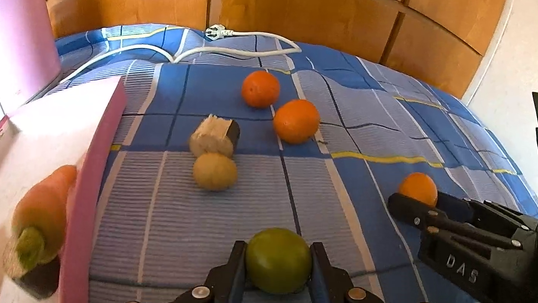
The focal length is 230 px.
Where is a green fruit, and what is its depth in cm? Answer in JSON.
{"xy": [278, 257], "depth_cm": 10.0}
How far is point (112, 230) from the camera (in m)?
0.115
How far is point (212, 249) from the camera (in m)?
0.125
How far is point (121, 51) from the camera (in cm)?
27.5
